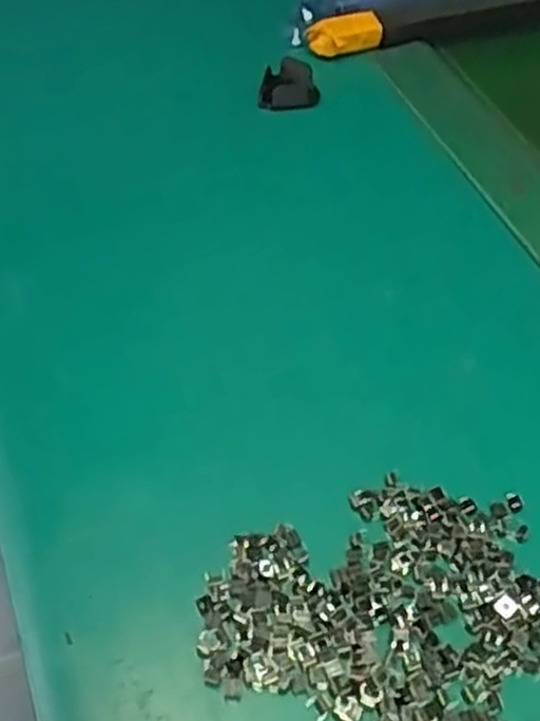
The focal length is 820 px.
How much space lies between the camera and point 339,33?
563 millimetres

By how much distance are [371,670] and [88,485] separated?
0.331m

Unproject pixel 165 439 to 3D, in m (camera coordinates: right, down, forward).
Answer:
(-0.074, 0.056, 0.592)

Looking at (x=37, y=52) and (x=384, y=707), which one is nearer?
(x=384, y=707)

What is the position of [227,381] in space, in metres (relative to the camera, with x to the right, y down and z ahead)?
(-0.030, 0.015, 0.587)

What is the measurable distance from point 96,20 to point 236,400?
14.36 inches

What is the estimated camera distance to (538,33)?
61.6 centimetres

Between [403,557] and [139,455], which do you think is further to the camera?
[139,455]

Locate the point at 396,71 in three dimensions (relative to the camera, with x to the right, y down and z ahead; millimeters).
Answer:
(88, -201, 565)

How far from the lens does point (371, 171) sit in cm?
52.9

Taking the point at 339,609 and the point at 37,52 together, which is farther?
the point at 37,52

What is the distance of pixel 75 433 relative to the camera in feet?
1.907

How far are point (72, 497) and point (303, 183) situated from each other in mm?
276

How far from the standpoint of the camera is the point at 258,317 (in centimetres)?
56.8

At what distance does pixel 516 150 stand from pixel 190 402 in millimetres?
279

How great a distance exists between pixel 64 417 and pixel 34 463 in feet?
0.157

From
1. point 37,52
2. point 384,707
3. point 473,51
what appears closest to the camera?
point 384,707

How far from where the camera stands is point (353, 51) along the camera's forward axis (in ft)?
1.869

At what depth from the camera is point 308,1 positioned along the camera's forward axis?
1.932ft

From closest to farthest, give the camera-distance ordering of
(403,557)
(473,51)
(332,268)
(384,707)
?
(384,707) < (403,557) < (332,268) < (473,51)

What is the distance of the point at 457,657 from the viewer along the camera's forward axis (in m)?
0.318

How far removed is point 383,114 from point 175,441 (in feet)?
0.877

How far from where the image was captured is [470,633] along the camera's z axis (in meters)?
0.324
